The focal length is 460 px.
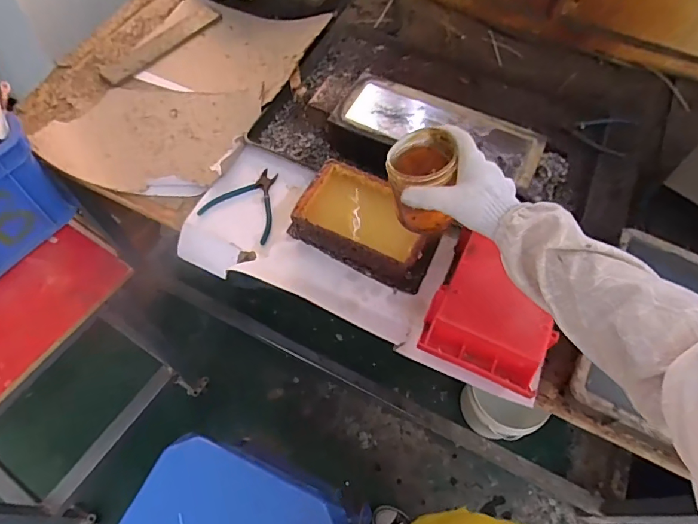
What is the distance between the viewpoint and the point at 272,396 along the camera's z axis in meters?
1.42

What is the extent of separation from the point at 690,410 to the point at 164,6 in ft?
4.14

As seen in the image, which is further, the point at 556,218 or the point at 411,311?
the point at 411,311

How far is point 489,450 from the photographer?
1195mm

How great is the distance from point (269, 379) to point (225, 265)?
771 mm

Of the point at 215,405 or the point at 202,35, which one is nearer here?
the point at 202,35

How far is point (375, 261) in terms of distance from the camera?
693mm

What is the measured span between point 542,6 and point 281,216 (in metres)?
0.82

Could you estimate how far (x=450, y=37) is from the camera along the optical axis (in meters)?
1.07

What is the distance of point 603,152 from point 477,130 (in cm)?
24.7

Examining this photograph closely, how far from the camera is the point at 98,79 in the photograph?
0.97 meters

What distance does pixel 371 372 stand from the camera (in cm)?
148.2

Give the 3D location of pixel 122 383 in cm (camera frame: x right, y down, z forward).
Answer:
(-71.5, 38.3, 145.6)

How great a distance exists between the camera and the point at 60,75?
0.97 m

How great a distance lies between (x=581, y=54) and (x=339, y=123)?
66.1cm

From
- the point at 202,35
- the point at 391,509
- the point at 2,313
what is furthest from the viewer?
the point at 391,509

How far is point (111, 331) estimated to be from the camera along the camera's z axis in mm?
1437

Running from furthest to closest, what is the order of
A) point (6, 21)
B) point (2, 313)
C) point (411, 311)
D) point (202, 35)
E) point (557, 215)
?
1. point (6, 21)
2. point (202, 35)
3. point (2, 313)
4. point (411, 311)
5. point (557, 215)

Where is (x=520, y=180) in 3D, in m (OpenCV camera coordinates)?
(0.272, -0.130, 0.727)

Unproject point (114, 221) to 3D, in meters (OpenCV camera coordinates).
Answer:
(-0.672, -0.116, 1.319)

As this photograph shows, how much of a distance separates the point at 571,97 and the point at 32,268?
1.09 metres

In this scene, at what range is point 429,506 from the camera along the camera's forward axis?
4.200 feet

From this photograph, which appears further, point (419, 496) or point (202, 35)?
point (419, 496)
